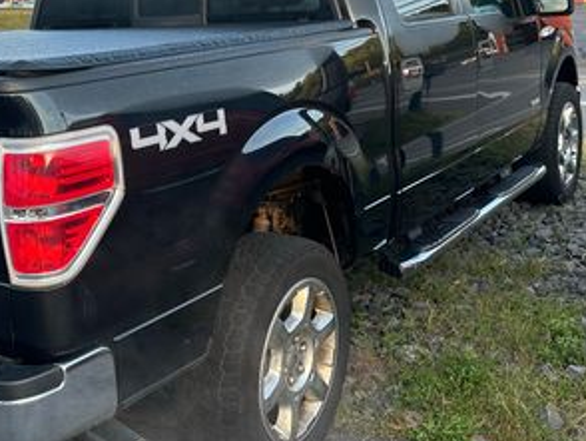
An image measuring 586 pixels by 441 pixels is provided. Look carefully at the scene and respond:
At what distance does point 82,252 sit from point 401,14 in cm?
213

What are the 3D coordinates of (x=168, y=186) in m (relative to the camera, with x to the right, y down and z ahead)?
(-0.33, -0.09, 2.37)

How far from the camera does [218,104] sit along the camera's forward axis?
2585mm

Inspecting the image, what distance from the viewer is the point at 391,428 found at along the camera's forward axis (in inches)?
135

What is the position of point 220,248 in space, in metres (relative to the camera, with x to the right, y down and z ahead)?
(-0.22, 0.08, 2.64)

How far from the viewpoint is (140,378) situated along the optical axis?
2.40 meters

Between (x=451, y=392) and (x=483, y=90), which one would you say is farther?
(x=483, y=90)

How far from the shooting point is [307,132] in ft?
9.76

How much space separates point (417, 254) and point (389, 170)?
441 mm

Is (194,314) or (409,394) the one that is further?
(409,394)

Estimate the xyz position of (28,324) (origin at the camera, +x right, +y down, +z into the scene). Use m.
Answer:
(-0.64, 0.25, 2.12)

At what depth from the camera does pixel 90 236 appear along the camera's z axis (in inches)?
84.6

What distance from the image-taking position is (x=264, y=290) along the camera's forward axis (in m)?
2.79

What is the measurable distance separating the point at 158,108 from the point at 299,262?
84 centimetres

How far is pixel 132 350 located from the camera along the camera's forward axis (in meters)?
2.36

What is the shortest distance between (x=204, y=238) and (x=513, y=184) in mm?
3082

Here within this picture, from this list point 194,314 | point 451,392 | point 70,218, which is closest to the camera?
point 70,218

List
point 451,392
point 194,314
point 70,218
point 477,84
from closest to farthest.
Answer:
point 70,218, point 194,314, point 451,392, point 477,84

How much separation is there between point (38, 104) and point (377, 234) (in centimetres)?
193

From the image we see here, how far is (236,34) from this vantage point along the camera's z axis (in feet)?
9.77

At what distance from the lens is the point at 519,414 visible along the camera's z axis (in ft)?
11.3

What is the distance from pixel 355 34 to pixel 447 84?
0.91 meters

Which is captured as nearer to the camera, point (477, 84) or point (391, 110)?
point (391, 110)
